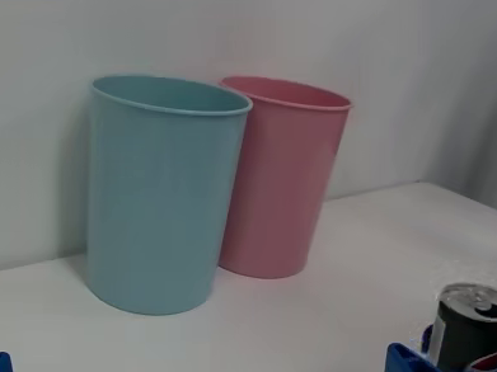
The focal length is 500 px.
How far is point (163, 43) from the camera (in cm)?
57.8
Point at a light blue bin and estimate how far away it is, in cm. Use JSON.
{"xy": [162, 175], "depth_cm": 45.7}
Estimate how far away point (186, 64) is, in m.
0.606
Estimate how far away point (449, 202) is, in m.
0.965
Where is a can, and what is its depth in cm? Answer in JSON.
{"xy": [467, 325], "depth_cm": 33.3}
